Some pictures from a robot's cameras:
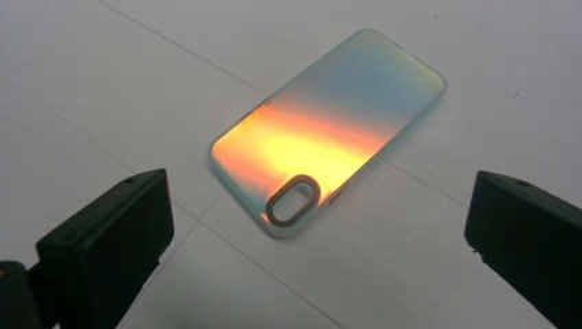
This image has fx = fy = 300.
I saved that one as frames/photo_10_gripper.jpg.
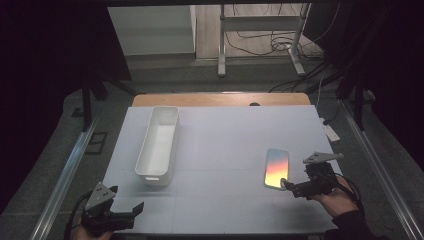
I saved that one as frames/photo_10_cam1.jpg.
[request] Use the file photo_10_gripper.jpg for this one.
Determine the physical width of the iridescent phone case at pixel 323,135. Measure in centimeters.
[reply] 7.8 cm
